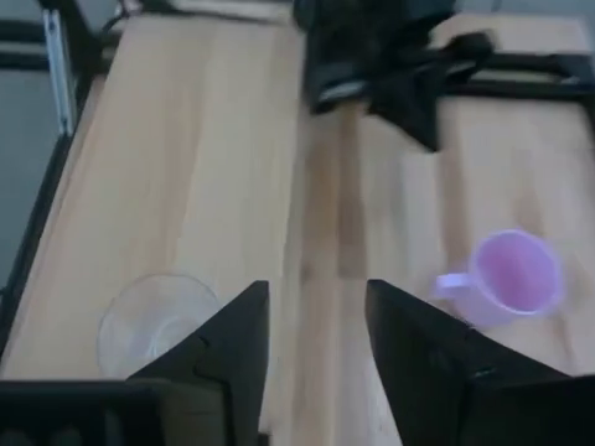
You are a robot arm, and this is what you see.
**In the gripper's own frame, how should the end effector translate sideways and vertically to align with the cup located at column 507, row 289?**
Shift 0.24 meters to the right and 0.16 meters down.

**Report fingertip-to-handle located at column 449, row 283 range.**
Close to 0.33 meters.

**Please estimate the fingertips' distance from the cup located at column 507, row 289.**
0.40 meters.

